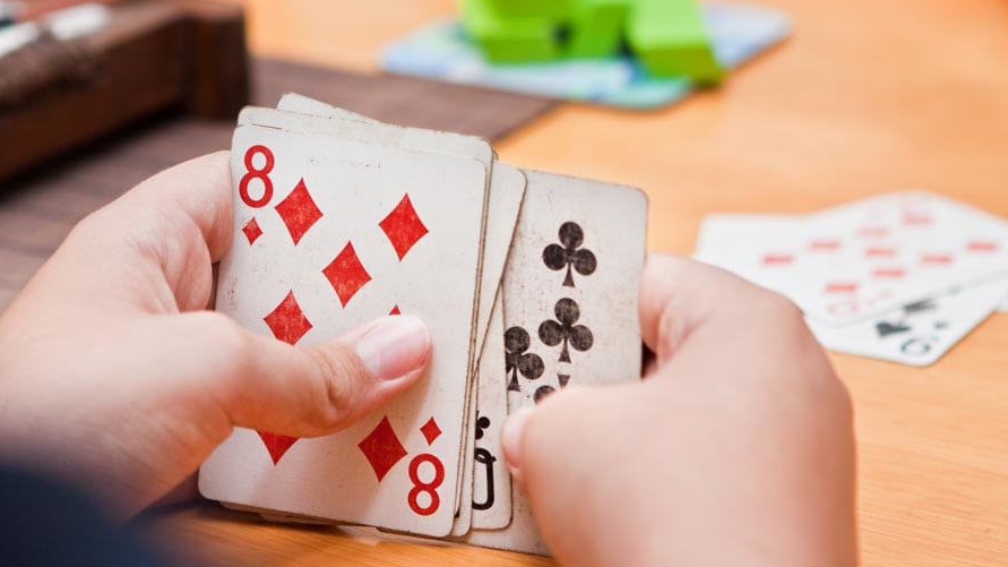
[request] What's the end-to-end length of the blue card on table at pixel (582, 72)?
1) 6 inches
2) 13 inches
3) 3 inches
4) 1 inch
[reply] 1
[request] Which would the camera see as farther away: the blue card on table at pixel (582, 72) or the stack of cards at pixel (440, 268)?
1) the stack of cards
2) the blue card on table
[reply] 2
